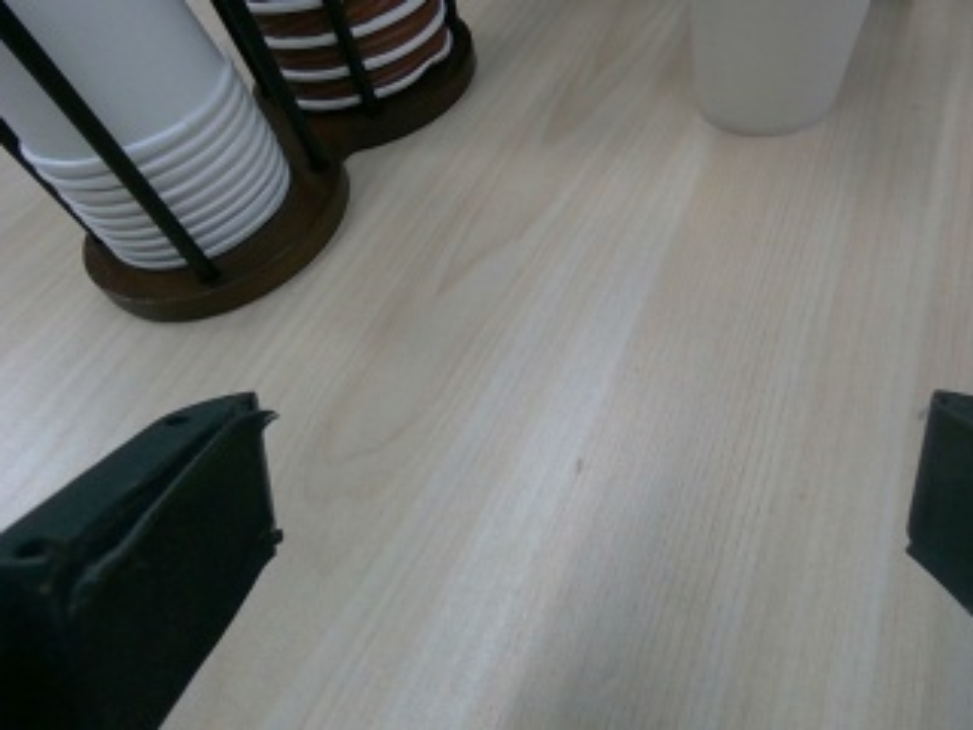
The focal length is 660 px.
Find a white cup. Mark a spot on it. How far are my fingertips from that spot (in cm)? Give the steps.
Where the fingertips would meet: at (594, 409), depth ≈ 11.4 cm
White cup: at (773, 47), depth ≈ 22.2 cm
Forward = object depth - fingertip depth = 22.2 - 11.4 = 10.8 cm
Right of the fingertips ≈ 7.0 cm
Down from the fingertips ≈ -11.6 cm
Total distance = √(forward² + right² + down²) = √(10.8² + 7.0² + (-11.6)²) = 17.3 cm
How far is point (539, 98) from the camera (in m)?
0.29
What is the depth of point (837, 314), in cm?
20.0
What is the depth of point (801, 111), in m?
0.24
